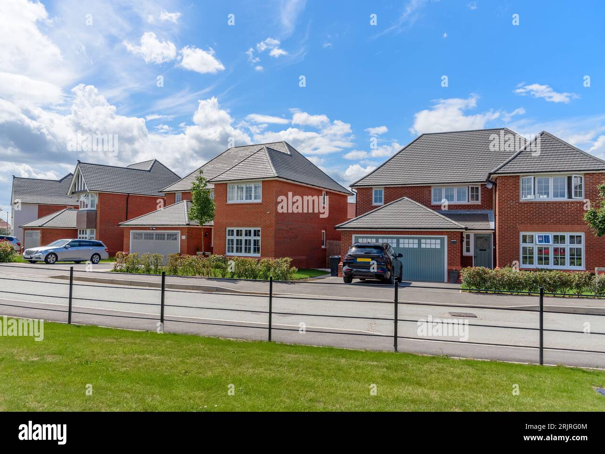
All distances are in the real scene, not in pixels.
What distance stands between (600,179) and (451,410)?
22.1 meters

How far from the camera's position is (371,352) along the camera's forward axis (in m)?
7.18

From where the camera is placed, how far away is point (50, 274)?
2192cm

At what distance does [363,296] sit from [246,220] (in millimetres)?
14347

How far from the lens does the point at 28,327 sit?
8.64 meters

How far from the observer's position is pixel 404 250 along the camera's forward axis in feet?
76.1

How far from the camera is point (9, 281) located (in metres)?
19.2

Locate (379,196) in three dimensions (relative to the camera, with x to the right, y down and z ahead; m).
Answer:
(5.37, -2.13, 29.63)

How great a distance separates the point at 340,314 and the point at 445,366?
566 cm

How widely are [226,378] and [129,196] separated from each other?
4042 cm

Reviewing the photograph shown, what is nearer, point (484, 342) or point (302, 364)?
point (302, 364)

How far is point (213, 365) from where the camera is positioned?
5.97 m

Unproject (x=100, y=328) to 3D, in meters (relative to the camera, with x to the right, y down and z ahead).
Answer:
(-4.12, 2.07, 8.65)

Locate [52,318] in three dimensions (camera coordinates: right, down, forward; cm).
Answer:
(-602, 219, 1018)

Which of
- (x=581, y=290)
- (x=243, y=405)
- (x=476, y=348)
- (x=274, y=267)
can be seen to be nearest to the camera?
(x=243, y=405)

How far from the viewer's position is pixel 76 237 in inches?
1661

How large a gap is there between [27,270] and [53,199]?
119ft

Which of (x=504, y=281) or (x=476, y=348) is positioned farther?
(x=504, y=281)

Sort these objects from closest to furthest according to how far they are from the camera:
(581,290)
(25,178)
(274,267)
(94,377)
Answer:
1. (94,377)
2. (581,290)
3. (274,267)
4. (25,178)

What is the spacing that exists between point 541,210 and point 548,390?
19.6m

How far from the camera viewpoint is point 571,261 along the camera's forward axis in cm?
2181

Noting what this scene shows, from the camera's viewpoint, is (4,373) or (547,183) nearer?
(4,373)

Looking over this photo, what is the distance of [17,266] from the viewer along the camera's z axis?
41.7 ft
